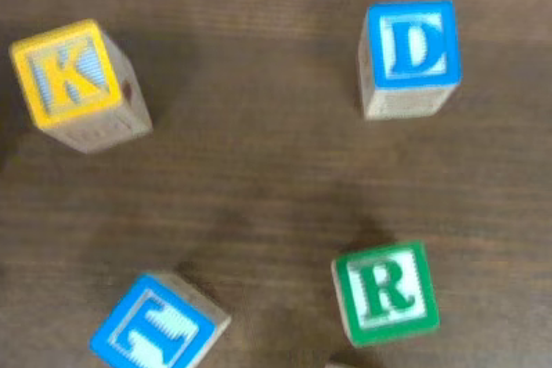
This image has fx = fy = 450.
Judging by eye, the blue-topped cube seen at x=159, y=332 is fifteen centimetres from the camera.
The camera is separated from the green-faced cube seen at x=381, y=274 by fifteen centimetres.
Measured from the camera, the yellow-faced cube seen at x=83, y=94 is fifteen centimetres away.
To grasp the green-faced cube seen at x=381, y=274, the gripper must open about three centimetres.
